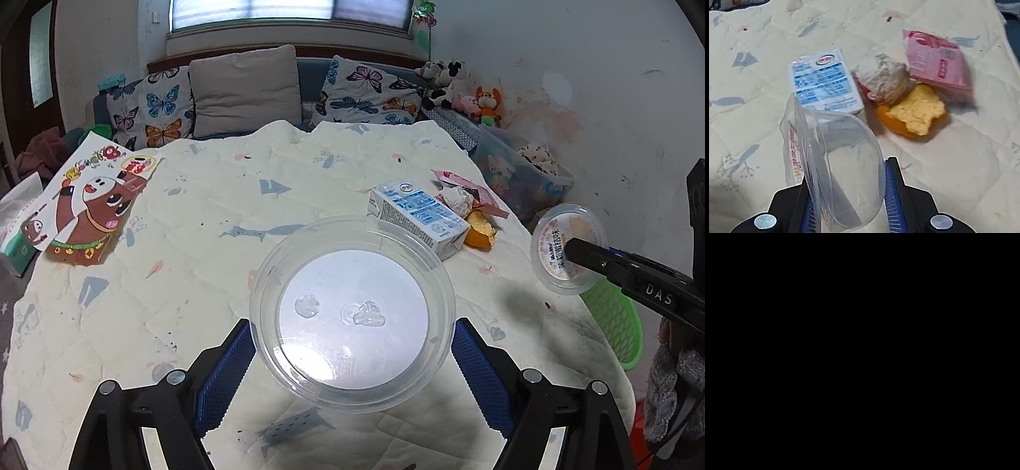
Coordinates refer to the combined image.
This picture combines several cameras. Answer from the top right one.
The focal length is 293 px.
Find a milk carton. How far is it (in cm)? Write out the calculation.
Position in the image: (826, 83)
Endpoints: (792, 94), (854, 79)
Size in pixels = sqrt((854 - 792)**2 + (94 - 79)**2) = 64 px
Actual size ~ 6.2 cm
Distance from the camera = focal length * actual size / size in pixels = 293 * 6.2 / 64 = 28.4 cm
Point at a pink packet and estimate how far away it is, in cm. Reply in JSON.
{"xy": [937, 64], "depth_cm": 27.2}
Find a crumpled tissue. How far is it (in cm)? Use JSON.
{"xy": [883, 78], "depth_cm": 27.6}
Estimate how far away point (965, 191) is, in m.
0.219
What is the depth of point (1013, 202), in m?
0.200
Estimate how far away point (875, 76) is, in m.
0.273
